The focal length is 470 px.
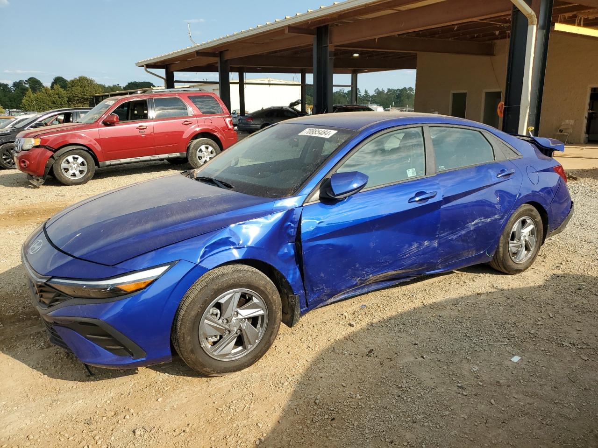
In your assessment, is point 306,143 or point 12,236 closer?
point 306,143

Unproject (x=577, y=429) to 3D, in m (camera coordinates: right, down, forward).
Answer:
(1.51, 1.12, 2.53)

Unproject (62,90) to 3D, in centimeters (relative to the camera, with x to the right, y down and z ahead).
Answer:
(-3300, -1864, 6500)

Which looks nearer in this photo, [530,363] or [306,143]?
[530,363]

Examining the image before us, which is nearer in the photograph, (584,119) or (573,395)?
(573,395)

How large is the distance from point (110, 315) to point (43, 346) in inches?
47.7

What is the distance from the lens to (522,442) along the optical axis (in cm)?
244

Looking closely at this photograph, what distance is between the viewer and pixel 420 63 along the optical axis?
75.8 ft

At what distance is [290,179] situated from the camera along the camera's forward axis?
3.41 meters

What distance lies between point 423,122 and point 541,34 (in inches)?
292

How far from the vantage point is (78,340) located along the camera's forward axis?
105 inches

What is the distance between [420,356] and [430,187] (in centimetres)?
134

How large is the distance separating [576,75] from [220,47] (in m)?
13.9

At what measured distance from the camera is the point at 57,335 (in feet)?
9.18

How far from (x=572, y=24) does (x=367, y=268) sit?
603 inches

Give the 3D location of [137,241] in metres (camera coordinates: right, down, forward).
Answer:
(-0.96, 0.10, 2.77)

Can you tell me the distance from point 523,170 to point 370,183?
1845 mm

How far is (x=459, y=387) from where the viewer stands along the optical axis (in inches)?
114

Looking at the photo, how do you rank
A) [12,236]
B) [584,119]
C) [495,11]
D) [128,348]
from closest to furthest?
1. [128,348]
2. [12,236]
3. [495,11]
4. [584,119]

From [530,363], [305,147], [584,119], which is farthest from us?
[584,119]

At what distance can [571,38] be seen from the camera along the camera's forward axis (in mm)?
17031

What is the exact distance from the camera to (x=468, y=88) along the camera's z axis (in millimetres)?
20797

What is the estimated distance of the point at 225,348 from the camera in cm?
294
